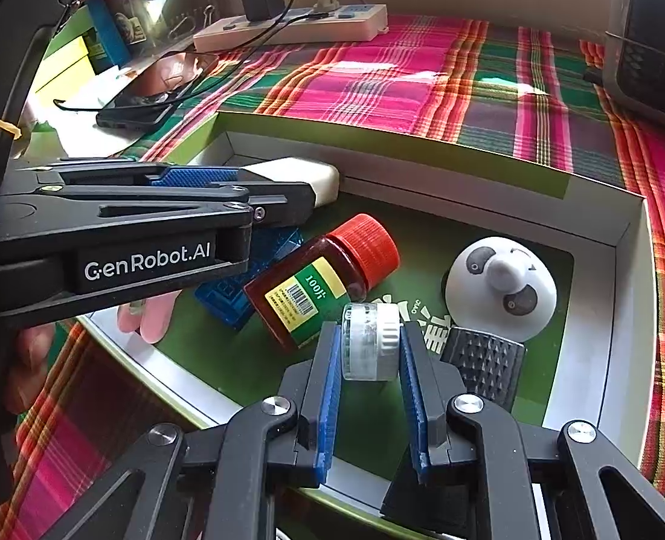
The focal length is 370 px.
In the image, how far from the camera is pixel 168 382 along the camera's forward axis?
146mm

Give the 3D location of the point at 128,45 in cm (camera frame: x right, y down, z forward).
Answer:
(-37.3, -38.2, 49.5)

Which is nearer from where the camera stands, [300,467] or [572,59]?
[300,467]

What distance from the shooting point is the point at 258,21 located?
386 millimetres

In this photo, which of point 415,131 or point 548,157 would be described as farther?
point 415,131

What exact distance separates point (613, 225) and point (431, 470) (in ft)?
0.462

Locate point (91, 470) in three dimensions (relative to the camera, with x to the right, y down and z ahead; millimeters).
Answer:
(-112, 93, 126)

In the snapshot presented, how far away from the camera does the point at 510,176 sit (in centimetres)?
14.7

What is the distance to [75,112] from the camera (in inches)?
10.36

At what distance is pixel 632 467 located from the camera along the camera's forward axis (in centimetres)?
4.8

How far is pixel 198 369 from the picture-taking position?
0.148 meters

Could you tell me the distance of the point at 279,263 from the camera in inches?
5.30

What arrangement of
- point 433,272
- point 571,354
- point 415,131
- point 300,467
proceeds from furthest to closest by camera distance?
1. point 415,131
2. point 433,272
3. point 571,354
4. point 300,467

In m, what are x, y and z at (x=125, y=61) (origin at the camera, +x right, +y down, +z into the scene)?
(-0.379, -0.354, 0.508)

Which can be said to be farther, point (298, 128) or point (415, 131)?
point (415, 131)

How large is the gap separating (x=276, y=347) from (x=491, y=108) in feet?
0.705

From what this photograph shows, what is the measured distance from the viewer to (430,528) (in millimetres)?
81

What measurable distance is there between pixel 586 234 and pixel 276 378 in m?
0.153

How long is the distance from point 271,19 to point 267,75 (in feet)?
0.454

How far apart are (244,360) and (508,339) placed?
0.332 ft

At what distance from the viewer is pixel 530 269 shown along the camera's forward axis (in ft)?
0.399

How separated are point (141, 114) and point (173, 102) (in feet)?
0.108

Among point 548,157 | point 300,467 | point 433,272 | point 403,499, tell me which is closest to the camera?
point 300,467
